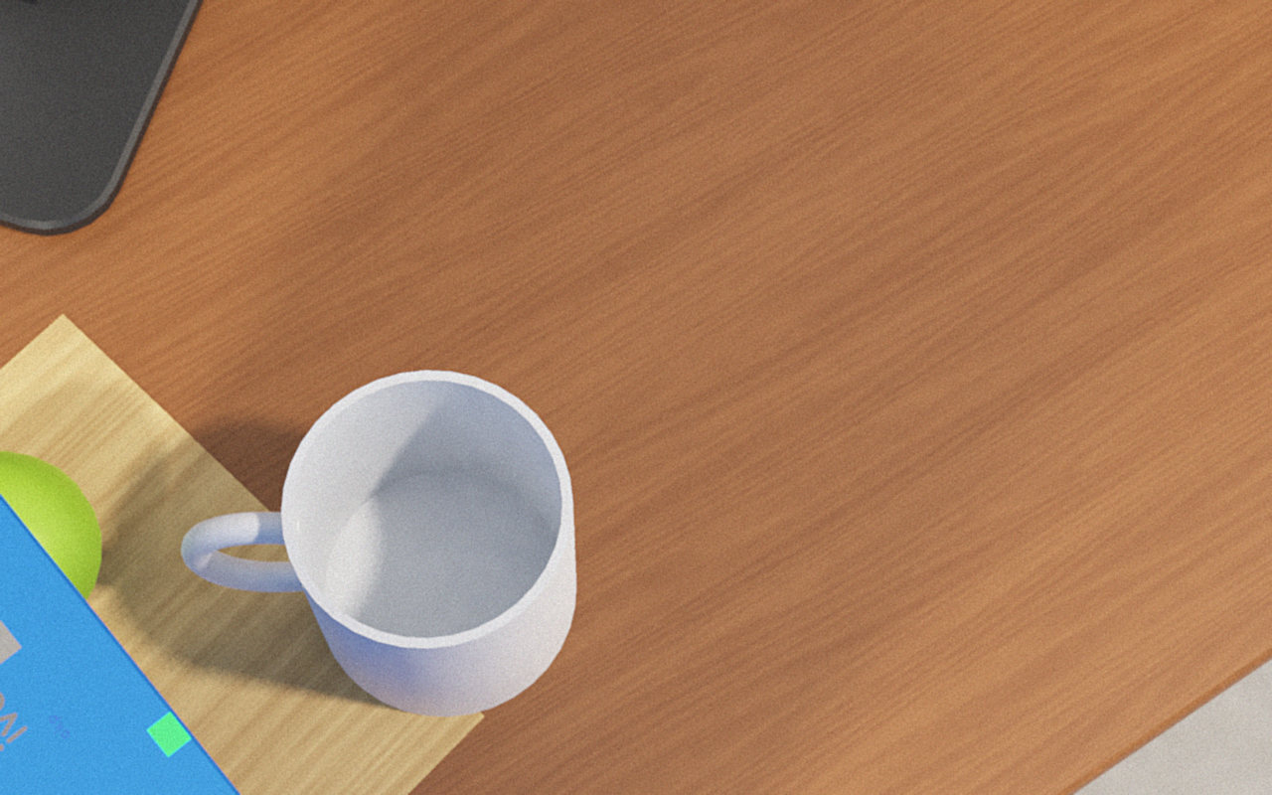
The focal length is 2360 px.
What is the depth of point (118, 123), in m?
0.848
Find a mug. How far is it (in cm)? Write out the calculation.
Pixel: (419, 542)
Edge pixels: (332, 651), (509, 394)
Size in pixels = √((509 − 332)² + (651 − 394)²) = 312 px
Physical size ≈ 10.1 cm
Distance from the camera = focal length × physical size / size in pixels = 2360 × 10.1 / 312 = 76.4 cm
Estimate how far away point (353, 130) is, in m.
0.859
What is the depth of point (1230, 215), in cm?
85.2
